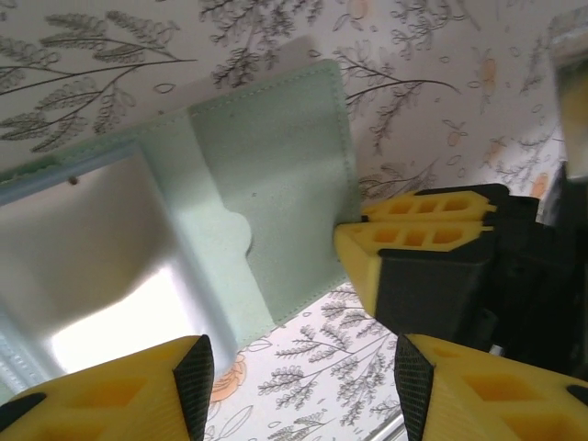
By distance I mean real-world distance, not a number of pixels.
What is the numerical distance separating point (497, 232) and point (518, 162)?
0.142 m

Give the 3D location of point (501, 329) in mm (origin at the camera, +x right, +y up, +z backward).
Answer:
(74, -39, -128)

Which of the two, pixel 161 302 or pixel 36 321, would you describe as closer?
pixel 36 321

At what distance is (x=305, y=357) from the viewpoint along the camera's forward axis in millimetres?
186

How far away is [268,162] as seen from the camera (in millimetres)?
140

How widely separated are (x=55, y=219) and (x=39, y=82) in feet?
0.133

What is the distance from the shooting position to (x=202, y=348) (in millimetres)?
86

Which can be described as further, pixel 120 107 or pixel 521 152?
pixel 521 152

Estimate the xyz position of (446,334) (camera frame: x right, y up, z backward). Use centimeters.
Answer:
(5.5, -4.2, -13.0)

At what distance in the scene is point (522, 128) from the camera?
0.225 m

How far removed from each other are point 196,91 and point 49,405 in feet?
0.334

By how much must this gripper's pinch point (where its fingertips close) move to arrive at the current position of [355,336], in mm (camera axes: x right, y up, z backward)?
(31, -31, -107)

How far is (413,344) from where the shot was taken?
8.2 cm

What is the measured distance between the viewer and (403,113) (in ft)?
0.574

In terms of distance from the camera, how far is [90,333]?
0.119 metres

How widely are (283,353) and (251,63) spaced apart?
133mm

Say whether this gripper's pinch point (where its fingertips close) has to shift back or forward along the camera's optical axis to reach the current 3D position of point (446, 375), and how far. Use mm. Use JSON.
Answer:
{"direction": "back", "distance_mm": 26}

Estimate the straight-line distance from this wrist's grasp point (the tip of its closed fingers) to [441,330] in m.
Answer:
0.063

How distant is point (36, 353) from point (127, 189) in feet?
0.193

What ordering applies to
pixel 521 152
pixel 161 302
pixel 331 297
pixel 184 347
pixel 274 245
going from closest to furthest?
pixel 184 347, pixel 161 302, pixel 274 245, pixel 331 297, pixel 521 152

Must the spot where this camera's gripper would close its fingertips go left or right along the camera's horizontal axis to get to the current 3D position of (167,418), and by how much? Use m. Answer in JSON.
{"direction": "left", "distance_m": 0.026}

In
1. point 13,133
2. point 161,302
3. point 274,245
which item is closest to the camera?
point 13,133

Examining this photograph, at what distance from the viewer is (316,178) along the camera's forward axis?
152 millimetres

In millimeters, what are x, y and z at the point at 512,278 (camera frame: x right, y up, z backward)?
(69, -18, -113)

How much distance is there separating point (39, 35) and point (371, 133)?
12.8cm

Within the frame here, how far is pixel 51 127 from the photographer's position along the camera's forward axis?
109 mm

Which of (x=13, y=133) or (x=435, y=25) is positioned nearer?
(x=13, y=133)
